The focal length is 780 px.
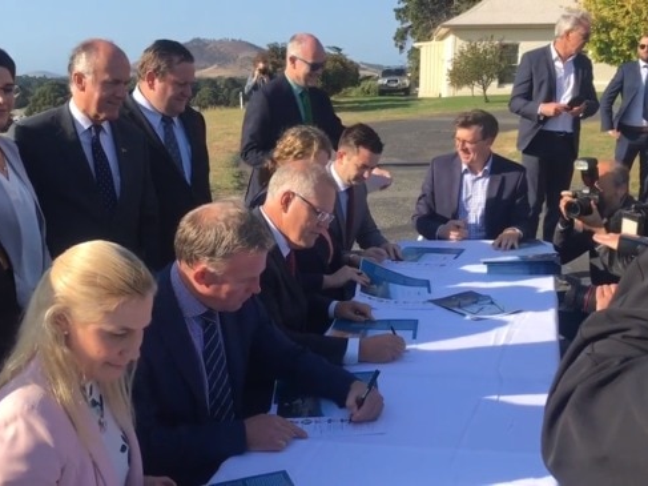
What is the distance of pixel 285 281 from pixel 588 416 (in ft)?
7.09

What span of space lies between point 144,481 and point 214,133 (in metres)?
17.6

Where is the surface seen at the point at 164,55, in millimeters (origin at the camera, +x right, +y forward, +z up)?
(-811, 3968, 953)

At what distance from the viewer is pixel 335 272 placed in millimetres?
3569

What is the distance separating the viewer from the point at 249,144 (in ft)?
15.9

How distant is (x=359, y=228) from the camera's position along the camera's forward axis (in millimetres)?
4424

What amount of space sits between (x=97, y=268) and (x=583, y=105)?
16.9 ft

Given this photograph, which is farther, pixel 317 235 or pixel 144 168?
pixel 144 168

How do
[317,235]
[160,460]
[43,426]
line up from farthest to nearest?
[317,235], [160,460], [43,426]

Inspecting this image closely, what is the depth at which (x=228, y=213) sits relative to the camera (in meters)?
2.19

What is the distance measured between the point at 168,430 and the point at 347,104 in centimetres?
3100

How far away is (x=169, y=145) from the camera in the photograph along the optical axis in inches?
161

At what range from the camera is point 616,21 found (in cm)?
2448

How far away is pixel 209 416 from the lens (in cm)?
220

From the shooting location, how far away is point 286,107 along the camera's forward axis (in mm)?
4998

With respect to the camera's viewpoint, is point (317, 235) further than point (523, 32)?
No

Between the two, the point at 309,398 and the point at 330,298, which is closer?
the point at 309,398

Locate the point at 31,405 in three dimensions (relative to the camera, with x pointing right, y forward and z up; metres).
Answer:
(-0.58, 1.56, -0.32)

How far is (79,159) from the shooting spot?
132 inches

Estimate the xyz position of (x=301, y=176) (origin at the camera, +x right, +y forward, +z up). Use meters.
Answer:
(-0.08, 2.85, 0.24)

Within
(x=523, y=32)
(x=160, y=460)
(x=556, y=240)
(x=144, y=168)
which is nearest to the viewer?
(x=160, y=460)

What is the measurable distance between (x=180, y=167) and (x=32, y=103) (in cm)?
1044

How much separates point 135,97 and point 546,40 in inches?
1339
